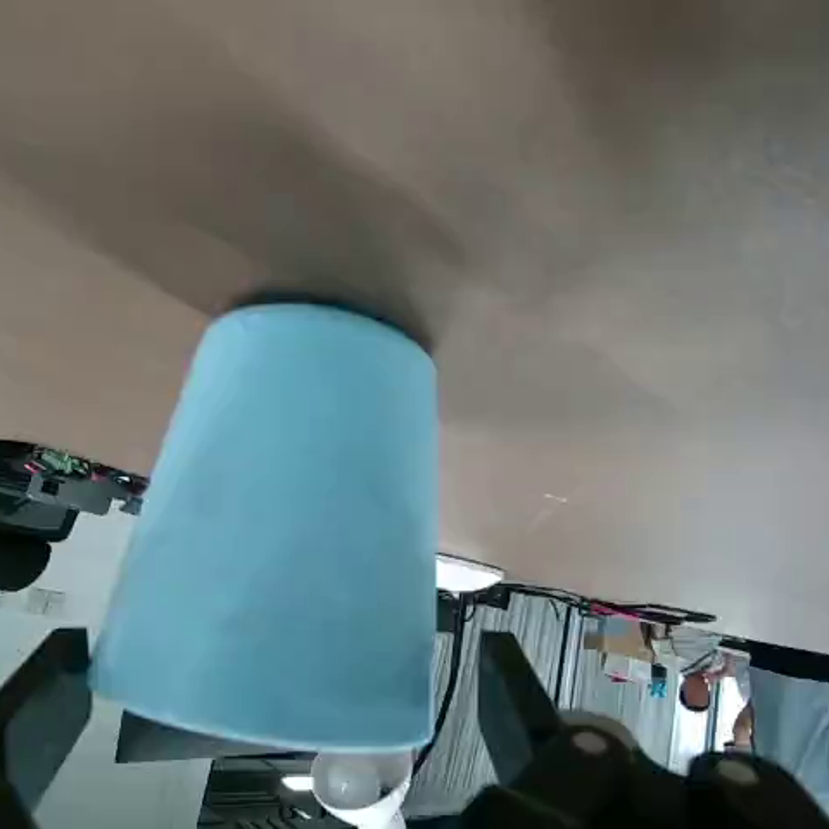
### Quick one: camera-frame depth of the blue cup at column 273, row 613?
About 114 mm.

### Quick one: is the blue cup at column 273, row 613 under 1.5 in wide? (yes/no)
No.

